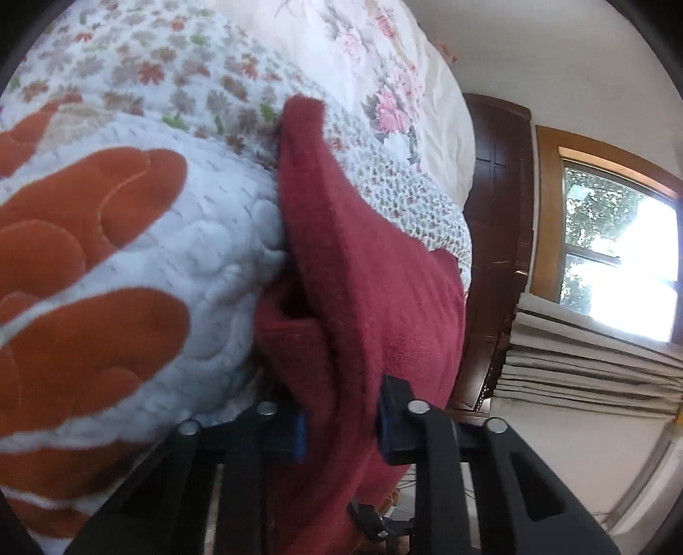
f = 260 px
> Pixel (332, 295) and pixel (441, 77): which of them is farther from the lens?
pixel (441, 77)
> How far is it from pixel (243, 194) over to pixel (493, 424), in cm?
11.2
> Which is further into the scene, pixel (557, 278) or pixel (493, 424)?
pixel (557, 278)
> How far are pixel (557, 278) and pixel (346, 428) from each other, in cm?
144.7
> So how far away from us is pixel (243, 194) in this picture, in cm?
8.1
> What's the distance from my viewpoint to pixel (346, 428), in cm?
8.2
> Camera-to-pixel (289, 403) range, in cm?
8.4
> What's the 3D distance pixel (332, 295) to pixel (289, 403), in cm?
4.1
